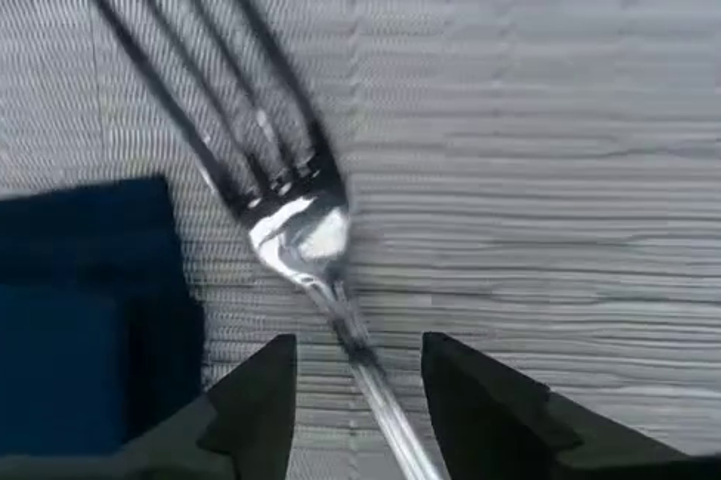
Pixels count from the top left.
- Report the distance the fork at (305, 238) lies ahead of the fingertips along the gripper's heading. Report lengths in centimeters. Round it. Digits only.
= 1
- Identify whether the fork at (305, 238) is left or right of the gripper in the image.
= left
